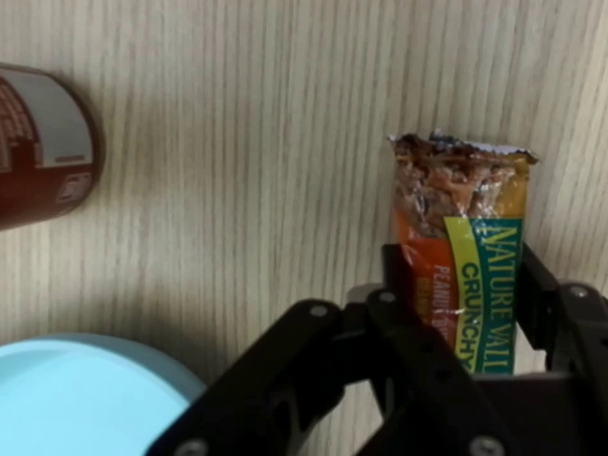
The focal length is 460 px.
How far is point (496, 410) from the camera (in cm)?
8.5
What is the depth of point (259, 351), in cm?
10.4
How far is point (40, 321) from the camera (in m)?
0.193
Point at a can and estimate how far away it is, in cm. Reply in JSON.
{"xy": [25, 145], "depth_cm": 13.7}
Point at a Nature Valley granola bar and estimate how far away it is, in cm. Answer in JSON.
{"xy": [462, 253], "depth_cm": 14.6}
